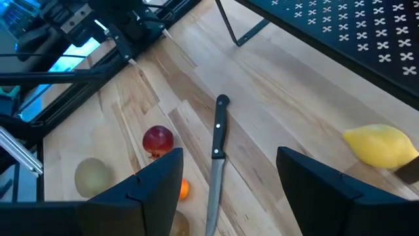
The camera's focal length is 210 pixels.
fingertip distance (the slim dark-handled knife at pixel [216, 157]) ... 20 centimetres
